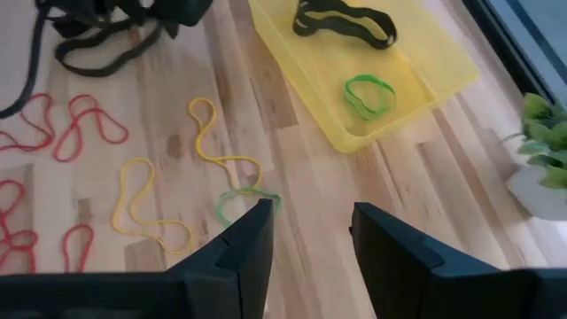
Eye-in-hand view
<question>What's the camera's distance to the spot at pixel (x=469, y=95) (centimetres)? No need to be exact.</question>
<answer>39 centimetres from the camera.</answer>
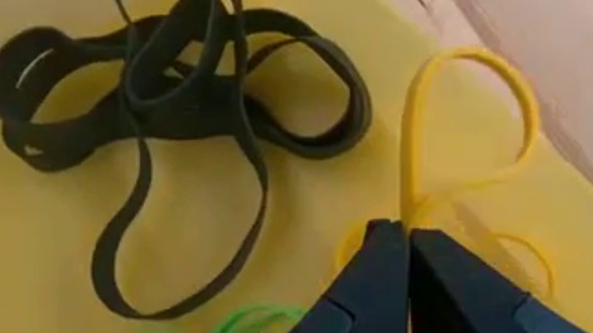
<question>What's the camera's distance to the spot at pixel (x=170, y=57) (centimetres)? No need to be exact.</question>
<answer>23 centimetres from the camera.</answer>
